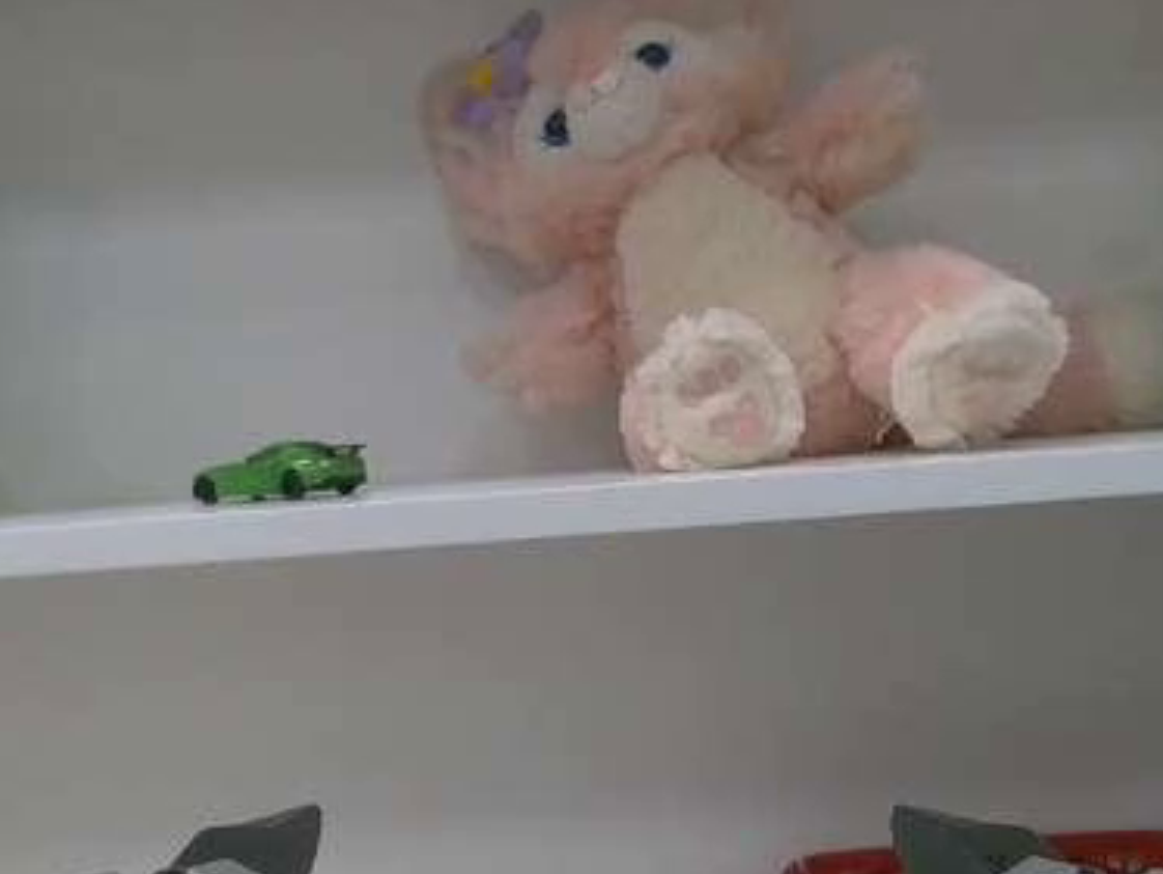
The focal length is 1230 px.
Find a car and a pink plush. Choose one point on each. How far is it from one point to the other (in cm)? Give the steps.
Car: at (284, 474), depth ≈ 51.2 cm
Pink plush: at (713, 225), depth ≈ 56.4 cm
Difference across the image ≈ 22.1 cm
Depth difference = 56.4 − 51.2 = 5.2 cm
Distance = √(difference across the image² + depth difference²) = √(22.1² + 5.2²) = 22.7 cm
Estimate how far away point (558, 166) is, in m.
0.589
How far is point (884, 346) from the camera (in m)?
0.509
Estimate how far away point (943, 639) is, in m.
0.695
